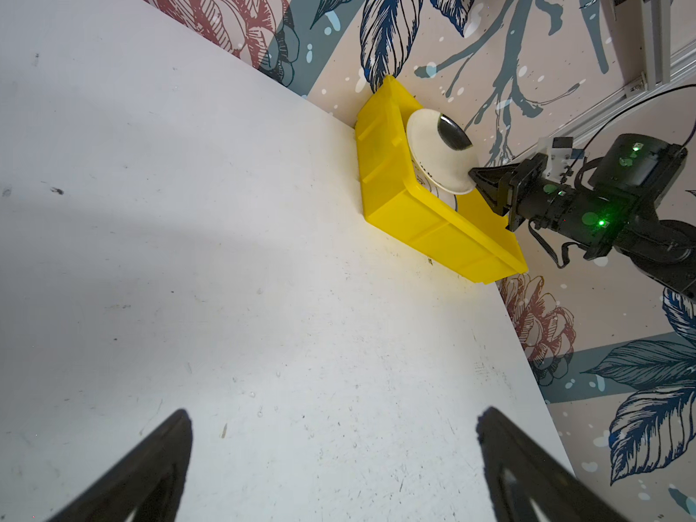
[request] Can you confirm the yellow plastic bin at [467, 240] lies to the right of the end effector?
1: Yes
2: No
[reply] 1: Yes
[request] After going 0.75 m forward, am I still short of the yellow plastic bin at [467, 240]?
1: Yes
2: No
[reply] 2: No
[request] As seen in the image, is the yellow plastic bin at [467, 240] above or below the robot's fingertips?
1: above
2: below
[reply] 1: above
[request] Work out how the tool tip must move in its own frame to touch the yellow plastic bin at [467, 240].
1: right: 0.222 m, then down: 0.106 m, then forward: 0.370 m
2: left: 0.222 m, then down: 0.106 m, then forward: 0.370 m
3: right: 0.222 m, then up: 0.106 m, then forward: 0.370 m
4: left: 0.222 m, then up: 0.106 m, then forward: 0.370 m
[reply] 1: right: 0.222 m, then down: 0.106 m, then forward: 0.370 m
